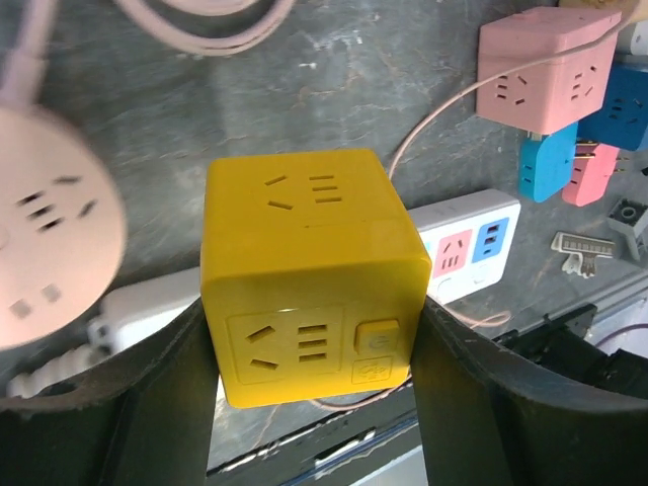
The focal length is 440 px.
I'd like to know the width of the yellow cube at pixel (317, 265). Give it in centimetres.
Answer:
That'd be about 5.6 centimetres.
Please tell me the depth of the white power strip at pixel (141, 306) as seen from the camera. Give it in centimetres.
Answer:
21.2 centimetres, roughly.
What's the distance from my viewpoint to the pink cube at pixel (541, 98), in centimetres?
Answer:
About 25.9 centimetres from the camera.
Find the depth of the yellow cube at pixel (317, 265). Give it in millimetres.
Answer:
Roughly 104 millimetres from the viewpoint.
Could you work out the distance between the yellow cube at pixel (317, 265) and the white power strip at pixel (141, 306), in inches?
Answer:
5.5 inches or so.
